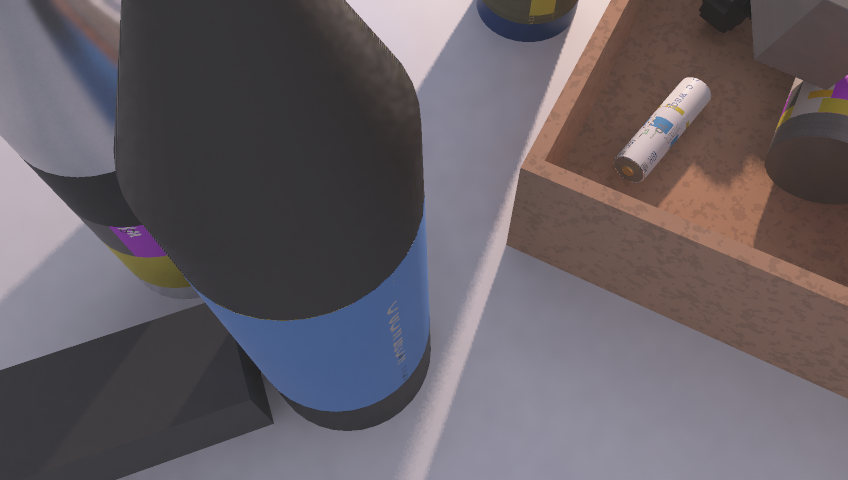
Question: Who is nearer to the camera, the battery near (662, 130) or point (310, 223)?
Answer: point (310, 223)

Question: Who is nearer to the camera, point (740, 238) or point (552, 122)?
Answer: point (552, 122)

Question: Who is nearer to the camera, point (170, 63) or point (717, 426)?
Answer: point (170, 63)

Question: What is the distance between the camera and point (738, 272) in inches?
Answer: approx. 11.4 inches

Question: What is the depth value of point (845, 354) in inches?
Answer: approx. 11.9 inches

